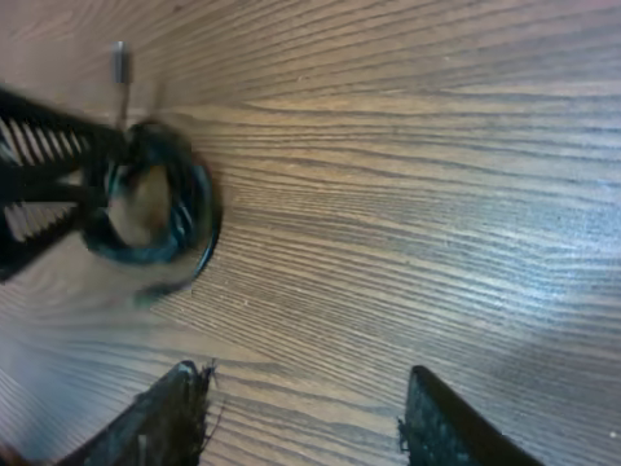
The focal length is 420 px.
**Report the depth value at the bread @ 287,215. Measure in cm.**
Can't see any bread.

**Find the coil. Give the pixel, then the depth in cm.**
166,206, 32 cm

